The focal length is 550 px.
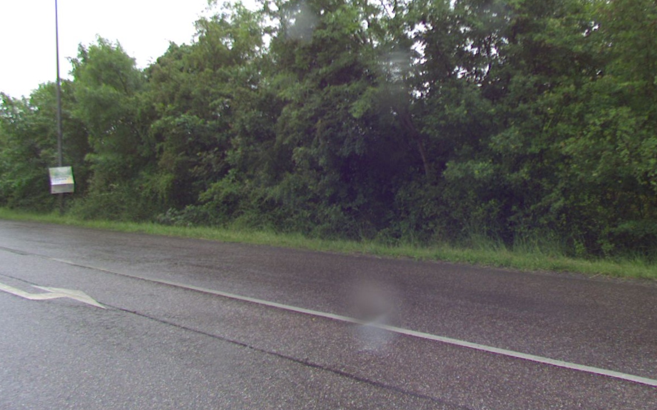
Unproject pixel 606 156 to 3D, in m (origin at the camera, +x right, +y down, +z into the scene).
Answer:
(4.78, -0.81, 9.32)

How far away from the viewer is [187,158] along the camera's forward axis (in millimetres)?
19549

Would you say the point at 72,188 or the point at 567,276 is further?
the point at 72,188

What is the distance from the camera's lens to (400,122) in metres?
13.4

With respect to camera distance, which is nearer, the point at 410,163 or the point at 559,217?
the point at 559,217

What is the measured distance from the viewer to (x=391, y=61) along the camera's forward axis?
39.3ft

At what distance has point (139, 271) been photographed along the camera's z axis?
9.89 meters

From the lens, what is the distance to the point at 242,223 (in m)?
15.9

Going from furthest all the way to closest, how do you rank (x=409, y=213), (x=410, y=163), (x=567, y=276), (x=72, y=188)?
(x=72, y=188), (x=409, y=213), (x=410, y=163), (x=567, y=276)

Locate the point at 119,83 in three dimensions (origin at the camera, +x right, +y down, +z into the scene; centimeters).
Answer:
(-847, -480, 2262)

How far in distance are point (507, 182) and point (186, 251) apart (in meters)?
7.15

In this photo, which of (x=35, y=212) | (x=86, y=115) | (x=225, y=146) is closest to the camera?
(x=225, y=146)

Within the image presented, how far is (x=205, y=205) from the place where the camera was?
795 inches

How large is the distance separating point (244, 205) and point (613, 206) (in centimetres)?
1000

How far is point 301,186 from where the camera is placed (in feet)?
48.9

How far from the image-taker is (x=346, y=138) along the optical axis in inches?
549

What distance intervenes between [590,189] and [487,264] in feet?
7.67

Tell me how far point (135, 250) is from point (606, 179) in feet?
32.8

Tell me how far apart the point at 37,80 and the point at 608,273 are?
98.8 ft

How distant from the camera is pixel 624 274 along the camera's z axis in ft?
26.6

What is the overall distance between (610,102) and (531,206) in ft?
9.20

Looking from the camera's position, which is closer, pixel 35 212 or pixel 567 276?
pixel 567 276

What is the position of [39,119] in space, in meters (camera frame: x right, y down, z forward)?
(-14.29, -4.18, 27.91)
